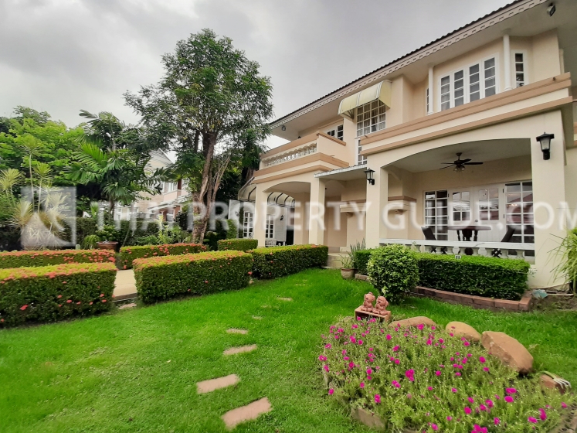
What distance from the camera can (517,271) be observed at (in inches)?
187

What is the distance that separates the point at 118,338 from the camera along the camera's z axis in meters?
4.21

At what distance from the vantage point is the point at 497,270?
16.4 feet

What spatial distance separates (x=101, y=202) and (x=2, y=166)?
647 cm

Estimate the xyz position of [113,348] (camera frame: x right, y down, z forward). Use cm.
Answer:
(-260, 197, 386)

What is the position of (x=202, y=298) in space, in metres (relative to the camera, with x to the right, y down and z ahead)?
(-2.12, 2.07, 6.33)

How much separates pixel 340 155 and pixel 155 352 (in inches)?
415

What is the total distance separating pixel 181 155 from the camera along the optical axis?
13.2 meters

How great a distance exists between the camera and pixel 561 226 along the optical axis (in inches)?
195

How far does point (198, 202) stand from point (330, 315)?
35.2 feet

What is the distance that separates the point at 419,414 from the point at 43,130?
2447cm

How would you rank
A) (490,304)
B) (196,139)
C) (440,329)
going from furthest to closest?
1. (196,139)
2. (490,304)
3. (440,329)

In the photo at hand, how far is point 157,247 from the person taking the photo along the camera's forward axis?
1087 centimetres

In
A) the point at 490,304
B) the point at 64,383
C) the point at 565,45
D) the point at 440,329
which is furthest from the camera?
the point at 565,45

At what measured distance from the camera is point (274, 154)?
13.4 metres

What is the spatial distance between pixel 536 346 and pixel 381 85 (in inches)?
394

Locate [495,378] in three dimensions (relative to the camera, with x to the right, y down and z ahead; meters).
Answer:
(2.13, 1.66, 2.37)

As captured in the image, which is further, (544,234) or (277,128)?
(277,128)

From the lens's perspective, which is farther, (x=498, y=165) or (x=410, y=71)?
(x=410, y=71)

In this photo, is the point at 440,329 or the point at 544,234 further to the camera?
the point at 544,234

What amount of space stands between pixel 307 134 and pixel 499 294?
1344 cm

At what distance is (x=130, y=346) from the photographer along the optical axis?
12.7ft

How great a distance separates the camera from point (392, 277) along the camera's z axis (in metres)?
5.25
